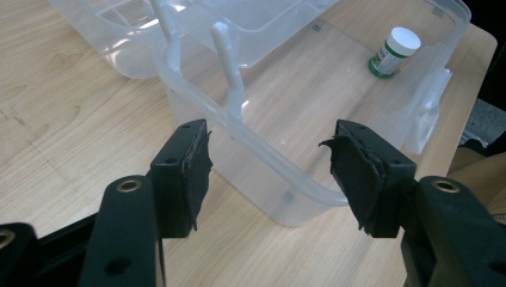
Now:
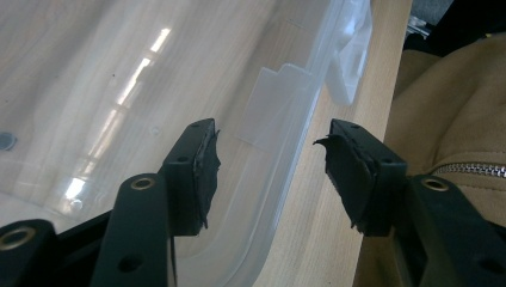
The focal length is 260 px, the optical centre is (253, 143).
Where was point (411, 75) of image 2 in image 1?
[465, 165]
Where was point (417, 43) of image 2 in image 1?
[474, 146]
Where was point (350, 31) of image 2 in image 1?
[428, 106]
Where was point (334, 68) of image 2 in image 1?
[415, 126]
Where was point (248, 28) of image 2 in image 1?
[349, 100]
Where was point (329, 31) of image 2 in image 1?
[416, 104]
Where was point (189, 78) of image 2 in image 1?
[307, 119]
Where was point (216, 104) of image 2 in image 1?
[322, 139]
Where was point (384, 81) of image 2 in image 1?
[442, 158]
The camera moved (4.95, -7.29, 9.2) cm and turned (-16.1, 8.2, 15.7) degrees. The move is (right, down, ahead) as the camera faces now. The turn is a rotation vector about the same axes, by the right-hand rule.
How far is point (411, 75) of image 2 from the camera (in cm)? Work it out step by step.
Match in image 1: (465, 165)
Lens distortion: small
Corrected for the turn = (465, 165) rotated by (16.1, -8.2, -15.7) degrees = (406, 43)
Parallax in y = 43 - 75 = -32 px
Pixels from centre = 43 - 143 = -100 px
Depth = (focal length × move down - pixels from centre × move ahead) / parallax = (260 × (-7.29) - (-100) × 9.2) / (-32) = (-1895.4 - (-920)) / (-32) = -975.4 / (-32) = 30.5 cm
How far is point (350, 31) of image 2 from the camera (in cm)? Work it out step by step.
Match in image 1: (428, 106)
Lens distortion: small
Corrected for the turn = (428, 106) rotated by (16.1, -8.2, -15.7) degrees = (367, -11)
Parallax in y = -11 - 31 = -42 px
Pixels from centre = -11 - 143 = -154 px
Depth = (focal length × move down - pixels from centre × move ahead) / parallax = (260 × (-7.29) - (-154) × 9.2) / (-42) = (-1895.4 - (-1416.8)) / (-42) = -478.6 / (-42) = 11.4 cm
